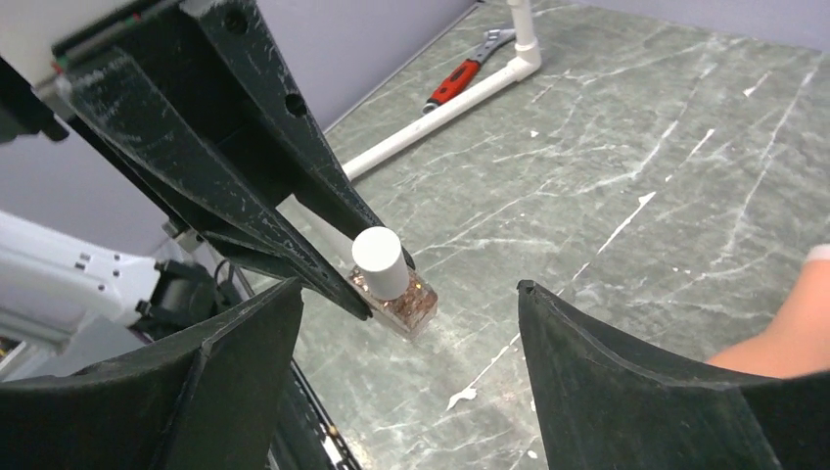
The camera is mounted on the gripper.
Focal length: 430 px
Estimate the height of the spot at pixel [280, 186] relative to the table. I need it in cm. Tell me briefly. Its height is 32 centimetres.
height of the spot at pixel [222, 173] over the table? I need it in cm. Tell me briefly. It's 35 centimetres up.
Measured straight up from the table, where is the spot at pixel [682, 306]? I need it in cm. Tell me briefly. It's 0 centimetres up.
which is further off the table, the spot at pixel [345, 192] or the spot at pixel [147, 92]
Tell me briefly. The spot at pixel [147, 92] is higher.
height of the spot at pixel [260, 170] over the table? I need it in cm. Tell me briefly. It's 33 centimetres up.
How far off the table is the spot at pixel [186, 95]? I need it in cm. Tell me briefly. It's 37 centimetres up.
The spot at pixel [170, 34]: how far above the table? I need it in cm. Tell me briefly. Its height is 39 centimetres.
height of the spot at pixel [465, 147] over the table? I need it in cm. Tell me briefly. Its height is 0 centimetres.
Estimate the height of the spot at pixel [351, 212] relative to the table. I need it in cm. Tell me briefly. It's 31 centimetres up.
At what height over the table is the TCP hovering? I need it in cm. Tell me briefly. I'd estimate 31 centimetres.
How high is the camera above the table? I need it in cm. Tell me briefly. It's 43 centimetres up.
